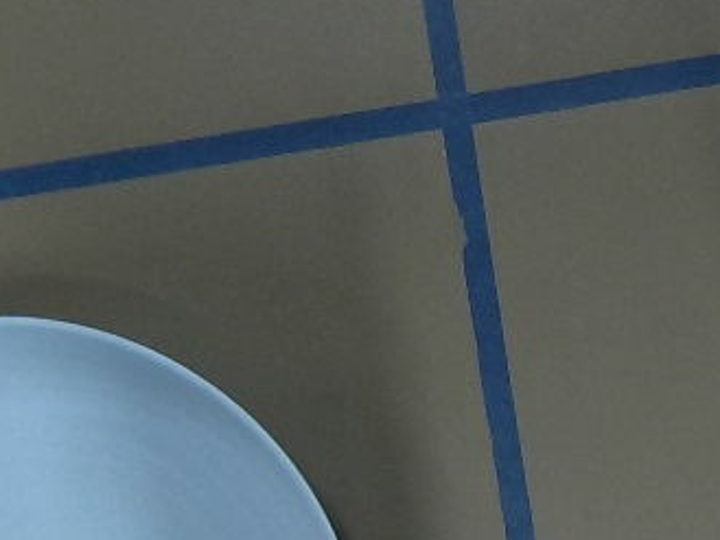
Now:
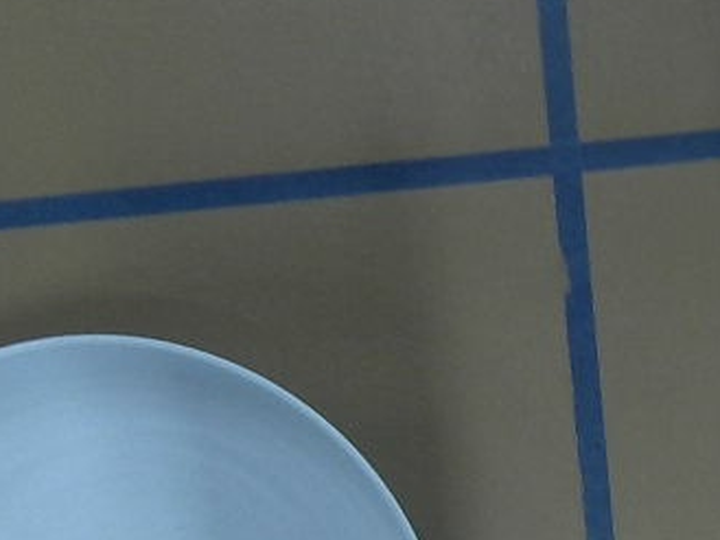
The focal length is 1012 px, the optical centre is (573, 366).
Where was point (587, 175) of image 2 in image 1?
[478, 127]
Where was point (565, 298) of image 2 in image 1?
[464, 253]
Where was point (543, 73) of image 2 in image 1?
[426, 25]
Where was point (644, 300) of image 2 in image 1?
[543, 250]
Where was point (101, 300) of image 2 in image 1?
[2, 284]
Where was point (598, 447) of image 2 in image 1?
[507, 401]
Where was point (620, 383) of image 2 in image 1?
[524, 335]
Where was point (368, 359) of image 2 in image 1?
[271, 327]
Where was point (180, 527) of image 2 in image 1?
[96, 506]
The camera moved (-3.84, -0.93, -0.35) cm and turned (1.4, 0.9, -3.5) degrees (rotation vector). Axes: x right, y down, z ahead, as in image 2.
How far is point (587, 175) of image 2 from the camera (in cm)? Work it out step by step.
Same point in image 1: (478, 127)
Lens distortion: small
With the camera's turn undone = (478, 127) rotated by (-1.4, -0.9, 3.5) degrees = (476, 147)
Parallax in x = 476 - 587 = -111 px
Pixels from centre = 476 - 573 = -97 px
Depth = (focal length * move right - pixels from centre * move ahead) / parallax = (1012 * (-3.84) - (-97) * (-0.35)) / (-111) = (-3886.08 - 33.95) / (-111) = -3920.03 / (-111) = 35.3 cm
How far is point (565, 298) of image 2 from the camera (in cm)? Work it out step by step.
Same point in image 1: (464, 253)
Lens distortion: small
With the camera's turn undone = (464, 253) rotated by (-1.4, -0.9, 3.5) degrees = (455, 271)
Parallax in x = 455 - 565 = -110 px
Pixels from centre = 455 - 573 = -118 px
Depth = (focal length * move right - pixels from centre * move ahead) / parallax = (1012 * (-3.84) - (-118) * (-0.35)) / (-110) = (-3886.08 - 41.3) / (-110) = -3927.38 / (-110) = 35.7 cm
